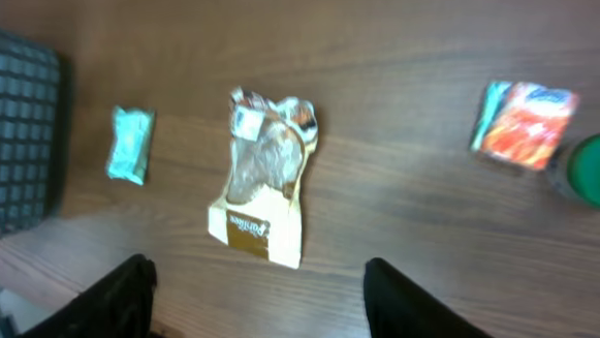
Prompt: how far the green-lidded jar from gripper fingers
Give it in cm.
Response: about 32.1 centimetres

